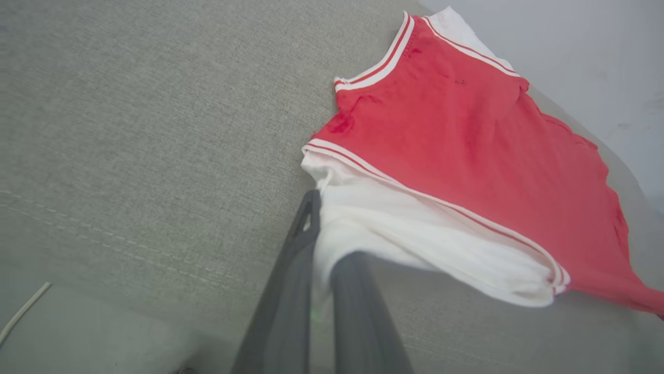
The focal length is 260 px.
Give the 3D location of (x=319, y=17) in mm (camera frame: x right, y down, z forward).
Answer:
(-10, -161, 255)

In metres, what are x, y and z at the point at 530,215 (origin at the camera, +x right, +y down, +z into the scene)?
(0.204, 0.039, 0.253)

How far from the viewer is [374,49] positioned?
26.8 cm

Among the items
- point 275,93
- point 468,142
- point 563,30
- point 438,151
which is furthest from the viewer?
point 563,30

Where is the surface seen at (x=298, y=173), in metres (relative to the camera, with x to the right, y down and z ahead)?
(-0.023, -0.003, 0.183)

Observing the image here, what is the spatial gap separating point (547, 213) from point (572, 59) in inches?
21.92

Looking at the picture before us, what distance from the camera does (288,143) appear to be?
7.34 inches

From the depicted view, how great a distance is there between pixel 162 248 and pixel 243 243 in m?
0.044

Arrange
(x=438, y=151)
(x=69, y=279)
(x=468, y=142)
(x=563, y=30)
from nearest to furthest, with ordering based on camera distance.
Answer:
1. (x=69, y=279)
2. (x=438, y=151)
3. (x=468, y=142)
4. (x=563, y=30)

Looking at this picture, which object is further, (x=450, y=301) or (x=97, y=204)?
(x=450, y=301)

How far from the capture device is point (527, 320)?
0.225 meters

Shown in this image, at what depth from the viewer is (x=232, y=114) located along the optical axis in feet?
0.587

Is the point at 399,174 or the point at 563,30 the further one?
the point at 563,30

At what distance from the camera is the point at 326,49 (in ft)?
0.781

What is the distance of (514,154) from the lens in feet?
0.926

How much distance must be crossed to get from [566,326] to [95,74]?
0.449 meters

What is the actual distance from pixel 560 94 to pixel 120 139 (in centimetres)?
90.2

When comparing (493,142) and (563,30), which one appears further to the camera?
(563,30)

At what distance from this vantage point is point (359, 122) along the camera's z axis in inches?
8.27

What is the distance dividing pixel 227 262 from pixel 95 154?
99mm

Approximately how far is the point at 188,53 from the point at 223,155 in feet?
0.275

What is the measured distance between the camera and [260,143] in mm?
179

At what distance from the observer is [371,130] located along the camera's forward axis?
0.696 ft
